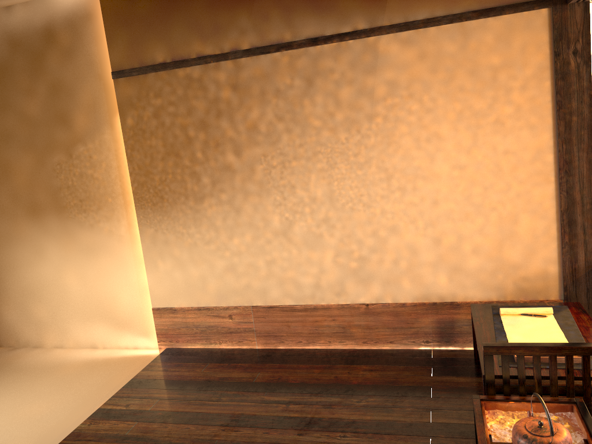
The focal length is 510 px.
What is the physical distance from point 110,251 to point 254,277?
3.90 ft

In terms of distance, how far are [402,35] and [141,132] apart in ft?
6.15

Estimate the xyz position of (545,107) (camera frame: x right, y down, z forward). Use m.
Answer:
(1.42, -0.57, 2.91)

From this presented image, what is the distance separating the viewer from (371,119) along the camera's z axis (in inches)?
125

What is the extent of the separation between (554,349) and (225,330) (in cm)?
226

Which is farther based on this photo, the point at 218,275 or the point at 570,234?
the point at 218,275

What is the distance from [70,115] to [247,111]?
55.8 inches

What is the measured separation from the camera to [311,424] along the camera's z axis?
8.74ft

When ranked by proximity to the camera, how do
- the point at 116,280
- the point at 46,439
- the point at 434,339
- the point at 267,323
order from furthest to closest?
the point at 116,280
the point at 267,323
the point at 434,339
the point at 46,439

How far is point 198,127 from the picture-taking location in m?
3.49

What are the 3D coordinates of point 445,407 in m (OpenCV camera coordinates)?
(0.78, 1.04, 2.67)

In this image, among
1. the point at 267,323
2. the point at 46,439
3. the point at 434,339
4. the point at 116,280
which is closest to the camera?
the point at 46,439

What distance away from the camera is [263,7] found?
3.23m

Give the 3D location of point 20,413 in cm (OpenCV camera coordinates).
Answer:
(-174, 130, 323)

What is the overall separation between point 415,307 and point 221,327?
139cm

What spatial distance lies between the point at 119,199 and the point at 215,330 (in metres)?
1.21

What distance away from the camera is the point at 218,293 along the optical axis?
3688mm

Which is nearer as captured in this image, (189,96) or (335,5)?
(335,5)

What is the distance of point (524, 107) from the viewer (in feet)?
9.66

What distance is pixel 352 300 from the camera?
11.3 feet

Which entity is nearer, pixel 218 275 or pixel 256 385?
pixel 256 385

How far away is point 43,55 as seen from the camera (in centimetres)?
376

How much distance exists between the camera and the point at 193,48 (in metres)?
3.40
